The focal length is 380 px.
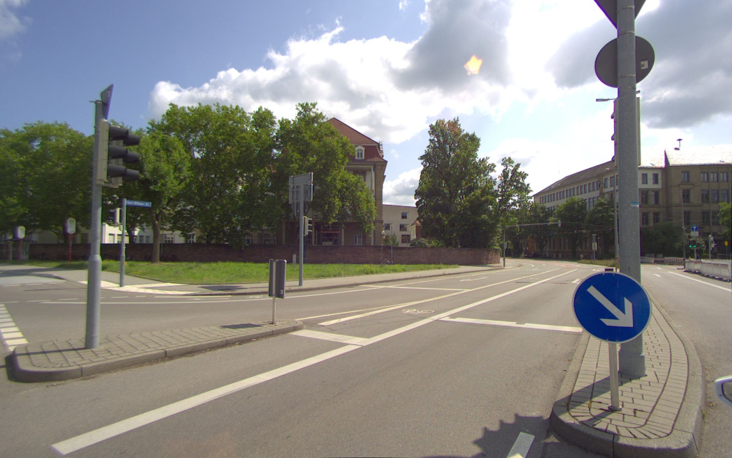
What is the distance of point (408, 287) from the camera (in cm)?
1614

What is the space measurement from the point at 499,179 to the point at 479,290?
46.6 m

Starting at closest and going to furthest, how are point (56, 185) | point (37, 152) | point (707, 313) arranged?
1. point (707, 313)
2. point (56, 185)
3. point (37, 152)

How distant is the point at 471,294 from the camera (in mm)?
13141

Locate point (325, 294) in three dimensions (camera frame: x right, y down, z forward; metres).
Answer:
(-1.56, 2.15, 13.43)

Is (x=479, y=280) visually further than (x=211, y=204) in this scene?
No

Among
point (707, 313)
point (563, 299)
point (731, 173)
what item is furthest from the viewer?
point (731, 173)

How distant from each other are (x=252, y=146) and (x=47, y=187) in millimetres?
23568

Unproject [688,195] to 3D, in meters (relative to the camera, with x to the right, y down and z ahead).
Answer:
(67.25, -7.39, 78.89)

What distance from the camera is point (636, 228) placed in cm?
7987

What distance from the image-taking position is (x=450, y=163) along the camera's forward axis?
5679 centimetres

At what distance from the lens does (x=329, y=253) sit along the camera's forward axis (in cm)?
4667

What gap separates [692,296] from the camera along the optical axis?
12.0m

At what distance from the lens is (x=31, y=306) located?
9.32 m

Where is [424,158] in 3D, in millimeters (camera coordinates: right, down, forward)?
(8680, -10942, 58671)

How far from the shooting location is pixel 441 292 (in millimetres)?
13969

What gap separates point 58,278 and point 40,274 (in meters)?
4.21

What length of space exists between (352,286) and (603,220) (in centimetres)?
7522

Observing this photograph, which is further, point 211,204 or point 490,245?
point 490,245

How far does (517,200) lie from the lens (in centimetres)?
5340

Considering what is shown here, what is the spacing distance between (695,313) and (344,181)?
40.9 metres

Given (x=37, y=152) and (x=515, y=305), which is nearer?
(x=515, y=305)

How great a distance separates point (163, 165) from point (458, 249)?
36.9m
